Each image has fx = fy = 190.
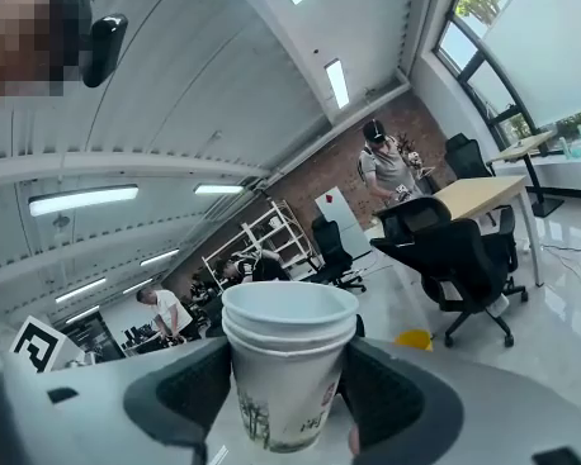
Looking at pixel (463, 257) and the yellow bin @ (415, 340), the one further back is the yellow bin @ (415, 340).
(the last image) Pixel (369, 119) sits 12.4 ft from the camera.
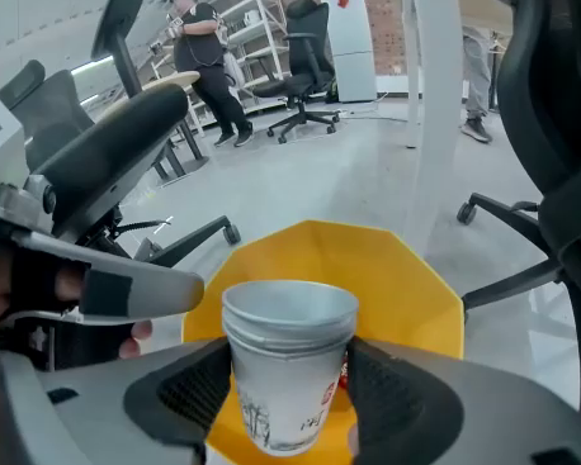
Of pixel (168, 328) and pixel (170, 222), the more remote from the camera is pixel (170, 222).
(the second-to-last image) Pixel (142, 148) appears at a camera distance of 5.9 ft.
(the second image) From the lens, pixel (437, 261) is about 1.4 ft away.
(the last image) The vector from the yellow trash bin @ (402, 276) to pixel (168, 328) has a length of 1.9 ft.
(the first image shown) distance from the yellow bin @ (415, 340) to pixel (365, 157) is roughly 5.4 ft
